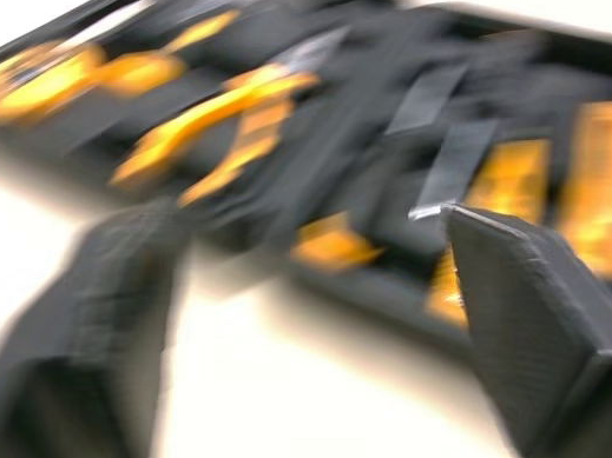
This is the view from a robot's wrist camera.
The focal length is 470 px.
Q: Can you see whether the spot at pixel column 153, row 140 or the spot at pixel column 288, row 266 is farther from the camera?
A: The spot at pixel column 153, row 140
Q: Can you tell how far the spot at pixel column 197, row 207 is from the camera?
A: 208 mm
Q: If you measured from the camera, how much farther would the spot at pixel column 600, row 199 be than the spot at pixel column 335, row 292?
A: 30 mm
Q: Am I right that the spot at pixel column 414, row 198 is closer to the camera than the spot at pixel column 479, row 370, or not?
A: Nope
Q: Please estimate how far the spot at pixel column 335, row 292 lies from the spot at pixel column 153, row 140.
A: 125 mm
